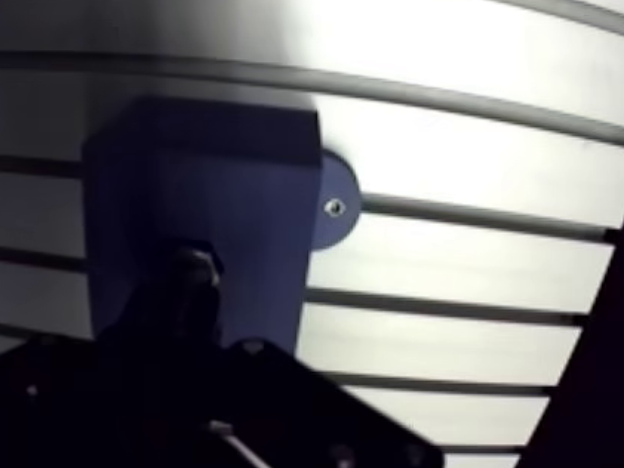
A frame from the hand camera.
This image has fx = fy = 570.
**What is the direct line distance between the spot at [550, 307] and the spot at [523, 145]? I need it in centimetres. No need to be exact.**
9 centimetres.

**Say the depth of the spot at [433, 449]. I need it in centimetres. No need to be exact.**
10 centimetres.

**Which of these two is further from the camera: the spot at [245, 283], the spot at [512, 372]?**
The spot at [512, 372].

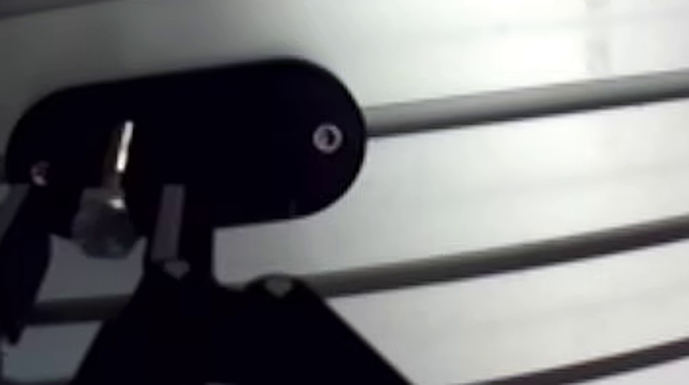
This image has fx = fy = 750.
**What is the direct line distance between the spot at [342, 126] and the spot at [84, 260]? I need it in centimetres. No need to be exact.**
9 centimetres.

**Say the depth of the spot at [461, 14]. I need it in centimetres. No need to be exact.**
21 centimetres.

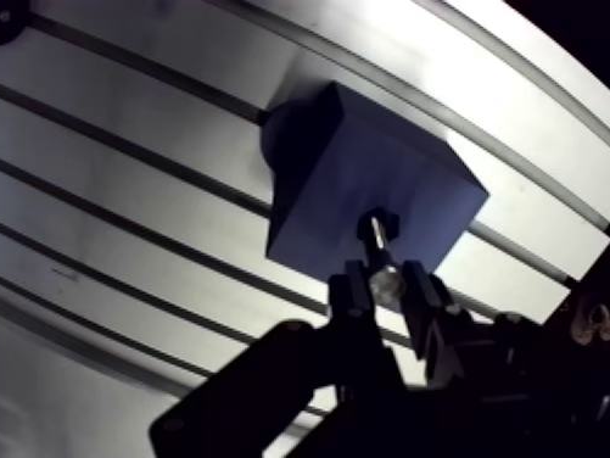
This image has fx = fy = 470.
**What is the direct line distance between the spot at [113, 201] and the spot at [384, 256]? I need it in centimetres. No need to be exact.**
18 centimetres.

**Say the depth of the spot at [113, 201]. I need it in centimetres. No need to be exact.**
27 centimetres.

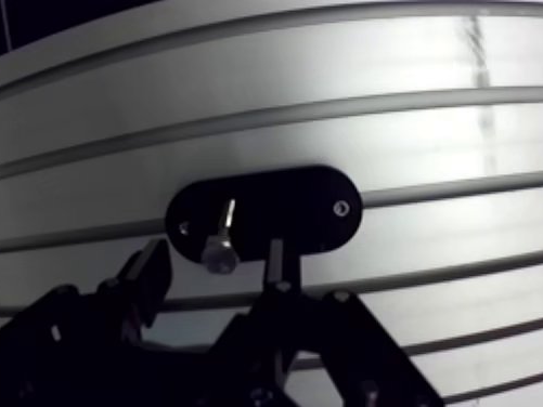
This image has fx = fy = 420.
**What is the direct line distance between the spot at [298, 106] and the spot at [522, 62]? I need it in centimetres. No need to be exact.**
13 centimetres.

**Say the depth of the spot at [298, 106]. I need it in centimetres. No need to be exact.**
21 centimetres.

